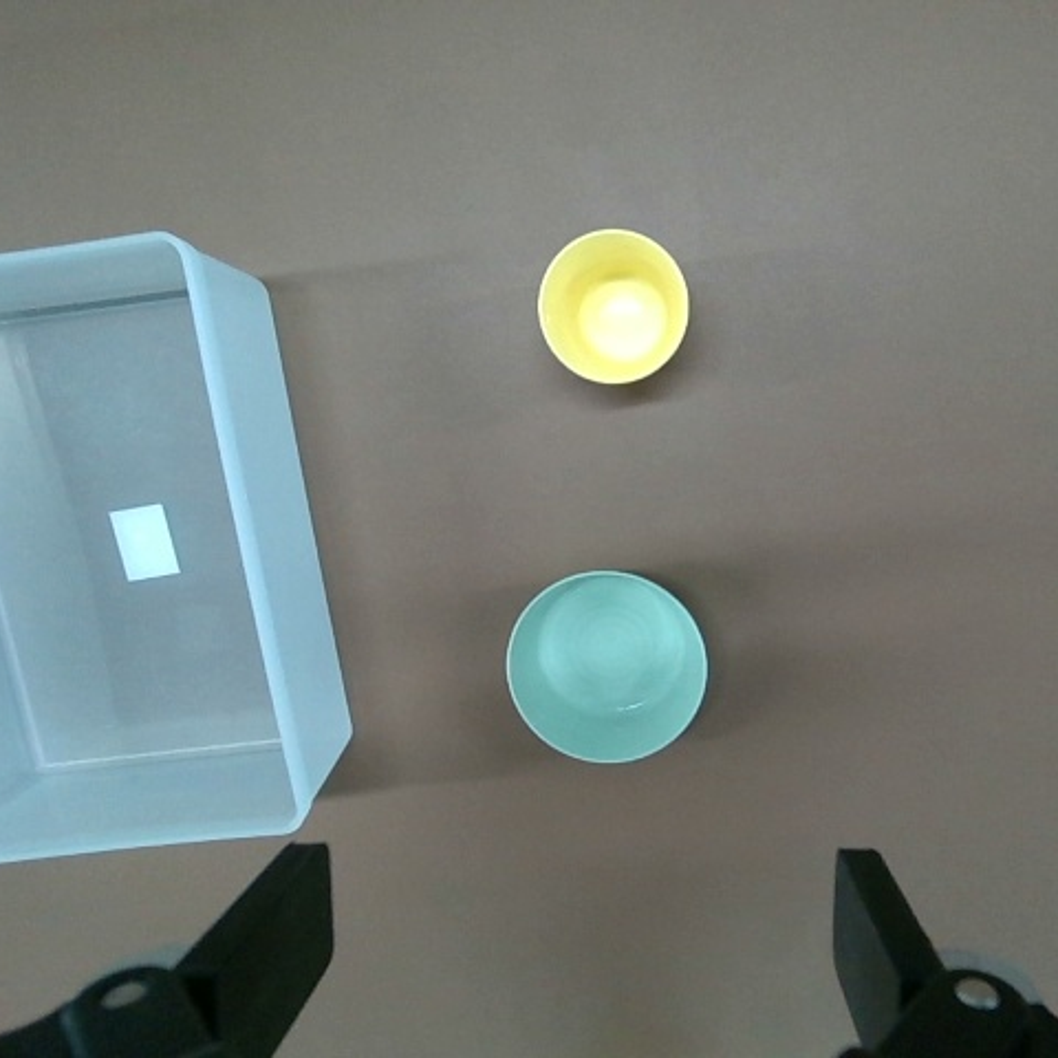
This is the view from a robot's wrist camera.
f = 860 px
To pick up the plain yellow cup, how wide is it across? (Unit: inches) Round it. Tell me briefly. Width-wise, the plain yellow cup comes in at 3 inches.
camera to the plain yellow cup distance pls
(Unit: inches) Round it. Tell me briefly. The distance between the lens and the plain yellow cup is 20 inches.
